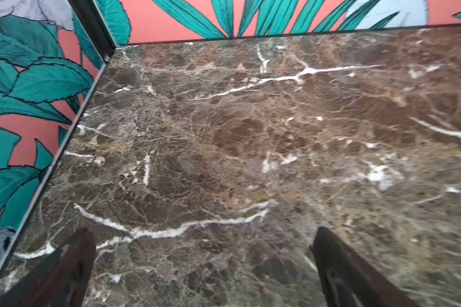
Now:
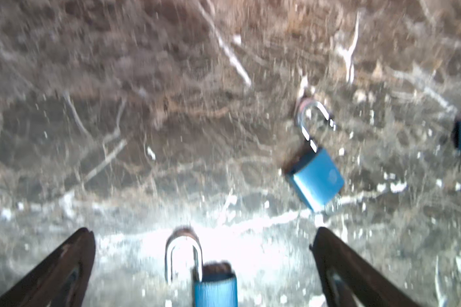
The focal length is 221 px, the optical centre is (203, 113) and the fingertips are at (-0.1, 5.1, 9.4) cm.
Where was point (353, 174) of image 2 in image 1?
out of view
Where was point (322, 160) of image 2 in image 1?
out of view
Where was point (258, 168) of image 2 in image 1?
out of view
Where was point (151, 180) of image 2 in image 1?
out of view
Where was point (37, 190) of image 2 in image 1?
out of view
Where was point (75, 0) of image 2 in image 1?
[195, 271]
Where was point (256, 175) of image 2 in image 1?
out of view
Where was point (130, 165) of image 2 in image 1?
out of view
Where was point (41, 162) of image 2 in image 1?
out of view
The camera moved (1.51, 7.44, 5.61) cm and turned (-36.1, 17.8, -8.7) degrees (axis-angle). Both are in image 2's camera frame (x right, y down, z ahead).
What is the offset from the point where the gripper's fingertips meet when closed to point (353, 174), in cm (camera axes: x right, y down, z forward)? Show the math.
Same point in image 1: out of view, so can't triangulate
Depth: about 23.0 cm
Right of the camera: about 15.7 cm
Down from the camera: about 5.9 cm
Offset = (right, down, depth) - fingertips = (15.7, 5.9, 23.0) - (-0.1, 5.1, 9.4) = (15.8, 0.8, 13.6) cm
Between the fingers? no
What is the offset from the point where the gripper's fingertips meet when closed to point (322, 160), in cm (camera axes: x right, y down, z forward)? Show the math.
Same point in image 1: out of view, so can't triangulate
Depth: about 20.6 cm
Right of the camera: about 11.2 cm
Down from the camera: about 4.0 cm
Offset = (right, down, depth) - fingertips = (11.2, 4.0, 20.6) - (-0.1, 5.1, 9.4) = (11.3, -1.1, 11.2) cm
Between the fingers? no
